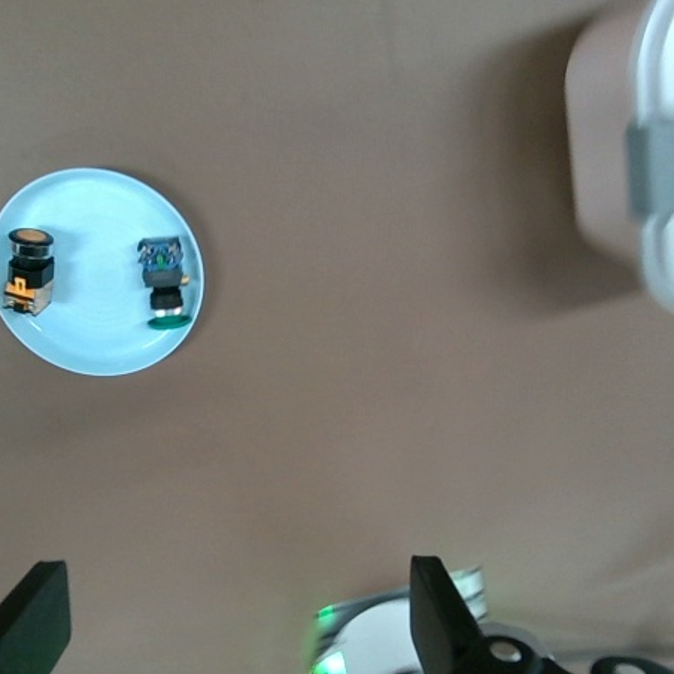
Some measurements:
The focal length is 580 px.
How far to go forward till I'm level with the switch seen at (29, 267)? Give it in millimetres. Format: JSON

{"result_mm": 322}

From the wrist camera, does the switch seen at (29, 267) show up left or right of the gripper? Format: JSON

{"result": "left"}

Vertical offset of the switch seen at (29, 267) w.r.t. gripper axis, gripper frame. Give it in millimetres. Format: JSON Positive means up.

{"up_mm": 103}

